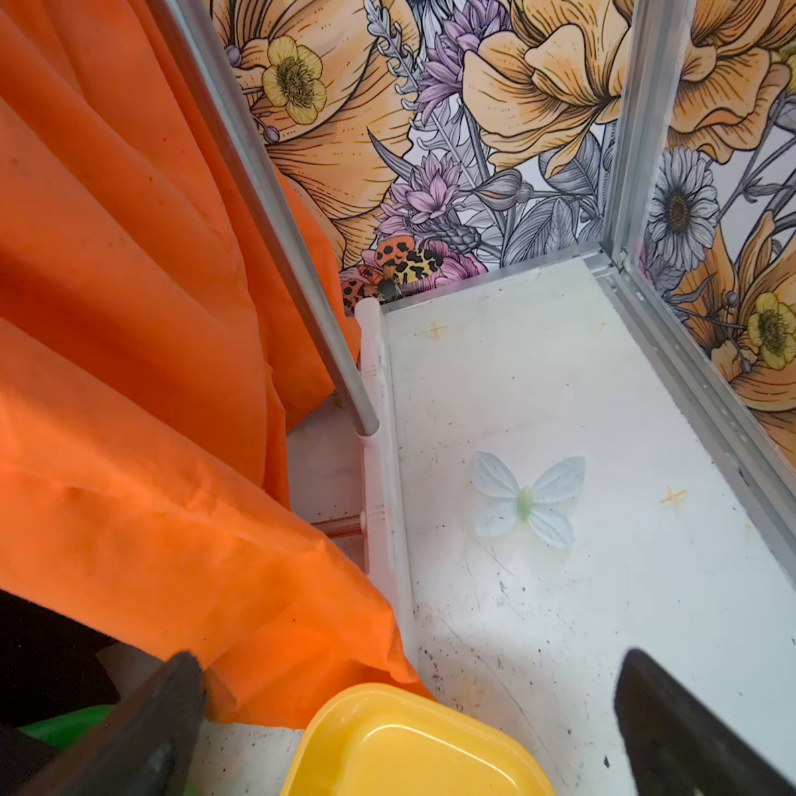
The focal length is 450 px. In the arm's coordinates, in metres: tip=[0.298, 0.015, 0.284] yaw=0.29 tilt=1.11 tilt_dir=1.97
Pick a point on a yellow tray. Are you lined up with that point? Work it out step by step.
Yellow tray: at (386, 741)
Where the gripper would land, going straight down: (487, 732)
Offset right in the image ≈ -0.076 m
Offset up in the image ≈ -0.002 m
Image right, in the arm's axes = (cos(yaw), sin(yaw)) = (cos(0.29), sin(0.29)) = (0.958, 0.286)
Image up, in the arm's axes = (-sin(yaw), cos(yaw)) = (-0.286, 0.958)
Move = offset right * image right + offset up * image up = -0.076 * (0.958, 0.286) + (-0.002) * (-0.286, 0.958) = (-0.072, -0.024) m
Goal = tip + move = (0.298, 0.015) + (-0.072, -0.024) = (0.226, -0.009) m
Length of the move = sqrt((-0.072)^2 + (-0.024)^2) = 0.076 m
Lined up (within 0.02 m)? 0.076 >= 0.02, so no
